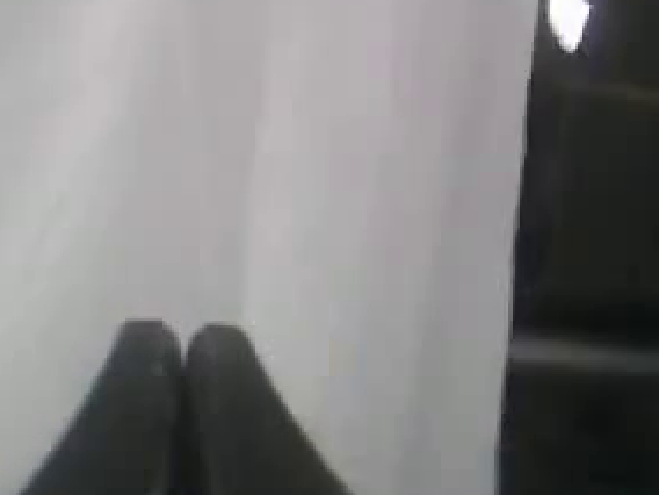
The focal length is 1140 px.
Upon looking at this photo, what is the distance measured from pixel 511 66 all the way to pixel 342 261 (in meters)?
0.199

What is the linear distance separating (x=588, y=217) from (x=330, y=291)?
554 millimetres

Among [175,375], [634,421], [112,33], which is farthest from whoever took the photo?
[634,421]

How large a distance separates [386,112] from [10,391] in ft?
1.145

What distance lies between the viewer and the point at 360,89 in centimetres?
86.9

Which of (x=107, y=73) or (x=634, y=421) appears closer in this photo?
(x=107, y=73)

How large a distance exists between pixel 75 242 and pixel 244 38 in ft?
0.642

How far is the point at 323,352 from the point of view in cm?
90.1

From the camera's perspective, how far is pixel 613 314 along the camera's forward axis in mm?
1394

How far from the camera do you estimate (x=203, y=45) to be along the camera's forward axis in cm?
82.7

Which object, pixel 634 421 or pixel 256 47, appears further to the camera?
pixel 634 421

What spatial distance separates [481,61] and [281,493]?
828mm

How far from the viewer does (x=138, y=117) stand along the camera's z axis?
2.691ft

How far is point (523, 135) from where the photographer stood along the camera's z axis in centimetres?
91.7

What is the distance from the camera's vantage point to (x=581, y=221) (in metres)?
1.360

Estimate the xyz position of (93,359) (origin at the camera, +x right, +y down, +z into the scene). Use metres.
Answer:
(-0.173, 0.083, 0.844)

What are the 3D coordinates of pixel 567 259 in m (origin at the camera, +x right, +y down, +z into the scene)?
(0.268, 0.010, 1.367)

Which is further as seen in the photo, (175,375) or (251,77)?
(251,77)

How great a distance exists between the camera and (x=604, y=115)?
1.337m

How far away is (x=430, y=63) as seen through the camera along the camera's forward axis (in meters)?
0.878

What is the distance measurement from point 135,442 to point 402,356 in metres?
0.835

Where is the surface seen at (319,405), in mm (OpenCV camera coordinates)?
(-9, 120, 908)

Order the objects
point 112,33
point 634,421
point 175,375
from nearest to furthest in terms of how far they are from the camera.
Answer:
point 175,375
point 112,33
point 634,421
